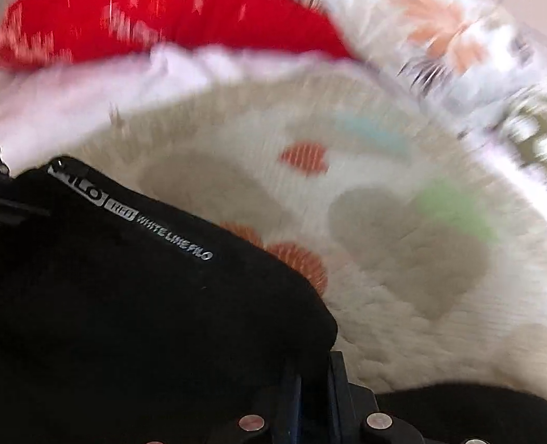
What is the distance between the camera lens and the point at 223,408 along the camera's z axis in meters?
0.101

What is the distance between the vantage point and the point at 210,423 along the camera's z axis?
0.097 m

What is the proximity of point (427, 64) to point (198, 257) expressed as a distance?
398 millimetres

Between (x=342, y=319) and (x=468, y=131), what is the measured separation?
13.83 inches

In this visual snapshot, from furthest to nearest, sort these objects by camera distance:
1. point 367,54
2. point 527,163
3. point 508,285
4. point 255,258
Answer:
point 367,54 → point 527,163 → point 508,285 → point 255,258

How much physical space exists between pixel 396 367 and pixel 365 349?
0.071ft

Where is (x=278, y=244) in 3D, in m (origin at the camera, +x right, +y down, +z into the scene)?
(0.003, 0.016, 0.219)

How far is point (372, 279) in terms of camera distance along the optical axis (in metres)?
0.201

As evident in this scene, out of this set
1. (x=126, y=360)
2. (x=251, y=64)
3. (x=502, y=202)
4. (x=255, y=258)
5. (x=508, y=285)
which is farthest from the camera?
(x=251, y=64)

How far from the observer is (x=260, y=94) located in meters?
0.369

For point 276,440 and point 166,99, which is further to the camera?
point 166,99

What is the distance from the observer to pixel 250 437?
2.43 inches

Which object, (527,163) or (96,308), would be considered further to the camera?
(527,163)

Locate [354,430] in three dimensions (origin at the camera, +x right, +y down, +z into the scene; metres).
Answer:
(0.020, 0.053, 0.067)

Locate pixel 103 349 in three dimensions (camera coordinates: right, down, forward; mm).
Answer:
(-74, 50, 115)

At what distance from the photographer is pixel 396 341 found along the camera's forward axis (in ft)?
0.558

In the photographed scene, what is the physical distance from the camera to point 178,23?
47.8 cm

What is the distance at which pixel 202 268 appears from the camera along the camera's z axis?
0.466 ft

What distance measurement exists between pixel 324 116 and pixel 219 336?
0.281 metres

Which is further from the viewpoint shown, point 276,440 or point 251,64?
point 251,64

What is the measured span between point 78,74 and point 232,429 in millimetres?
714

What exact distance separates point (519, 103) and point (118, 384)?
1.577ft

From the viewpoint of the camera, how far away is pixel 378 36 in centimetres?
38.2
